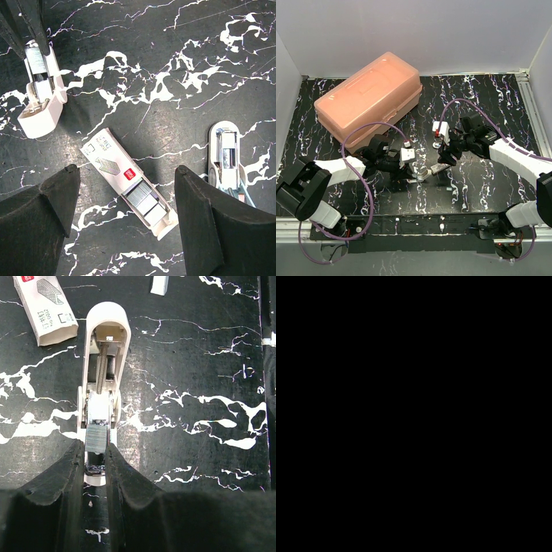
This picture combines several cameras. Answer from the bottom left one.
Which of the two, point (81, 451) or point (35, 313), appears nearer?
point (81, 451)

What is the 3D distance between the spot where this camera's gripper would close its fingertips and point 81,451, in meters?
0.02

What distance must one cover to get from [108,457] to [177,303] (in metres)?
0.16

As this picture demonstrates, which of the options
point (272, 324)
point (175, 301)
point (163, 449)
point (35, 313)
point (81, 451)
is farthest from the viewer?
point (272, 324)

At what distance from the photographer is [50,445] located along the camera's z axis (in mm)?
166

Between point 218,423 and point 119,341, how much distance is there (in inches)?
4.52

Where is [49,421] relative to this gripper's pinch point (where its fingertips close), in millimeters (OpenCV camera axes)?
(-36, -14, 22)

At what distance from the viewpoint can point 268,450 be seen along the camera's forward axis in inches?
8.35

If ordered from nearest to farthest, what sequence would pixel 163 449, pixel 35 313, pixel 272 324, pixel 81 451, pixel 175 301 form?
1. pixel 81 451
2. pixel 35 313
3. pixel 163 449
4. pixel 175 301
5. pixel 272 324

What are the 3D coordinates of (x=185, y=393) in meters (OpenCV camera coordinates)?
(0.036, -0.016, 0.202)

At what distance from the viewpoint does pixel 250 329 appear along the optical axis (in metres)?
0.23

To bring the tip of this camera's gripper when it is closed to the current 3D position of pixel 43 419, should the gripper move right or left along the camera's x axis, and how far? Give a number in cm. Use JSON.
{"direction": "left", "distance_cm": 4.0}

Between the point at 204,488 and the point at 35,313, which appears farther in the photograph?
the point at 204,488

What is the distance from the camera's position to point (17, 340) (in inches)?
6.78

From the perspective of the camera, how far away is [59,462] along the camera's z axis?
10.3 centimetres

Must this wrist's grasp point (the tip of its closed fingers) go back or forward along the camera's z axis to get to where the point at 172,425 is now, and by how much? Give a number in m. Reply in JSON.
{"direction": "forward", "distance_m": 0.047}

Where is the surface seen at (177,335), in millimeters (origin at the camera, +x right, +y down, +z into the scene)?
(31, -64, 209)

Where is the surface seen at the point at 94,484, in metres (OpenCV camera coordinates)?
(-0.030, 0.048, 0.167)

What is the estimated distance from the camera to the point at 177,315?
0.699 ft

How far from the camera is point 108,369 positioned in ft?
0.47

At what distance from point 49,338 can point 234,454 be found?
0.16m

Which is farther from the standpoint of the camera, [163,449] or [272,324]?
[272,324]

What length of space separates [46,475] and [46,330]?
0.11 meters

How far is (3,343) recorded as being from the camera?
16.9cm

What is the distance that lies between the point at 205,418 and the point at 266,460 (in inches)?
2.31

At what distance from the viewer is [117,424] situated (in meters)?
0.18

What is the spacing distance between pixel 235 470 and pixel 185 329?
0.12 meters
